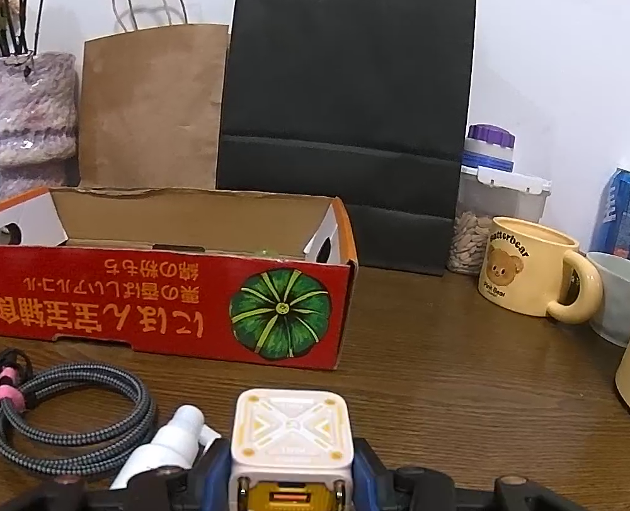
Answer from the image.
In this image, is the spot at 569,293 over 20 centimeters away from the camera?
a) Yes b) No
a
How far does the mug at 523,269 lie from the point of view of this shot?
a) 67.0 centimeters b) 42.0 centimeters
b
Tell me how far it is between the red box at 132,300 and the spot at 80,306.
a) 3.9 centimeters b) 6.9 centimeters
a
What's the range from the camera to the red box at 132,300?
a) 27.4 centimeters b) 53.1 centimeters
a
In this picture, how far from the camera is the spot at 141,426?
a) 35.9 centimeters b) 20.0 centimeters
b
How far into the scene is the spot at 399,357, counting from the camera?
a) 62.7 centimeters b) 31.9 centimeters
b
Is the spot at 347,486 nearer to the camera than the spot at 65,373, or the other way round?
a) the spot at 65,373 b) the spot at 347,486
b
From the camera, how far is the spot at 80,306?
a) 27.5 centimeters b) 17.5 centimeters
a
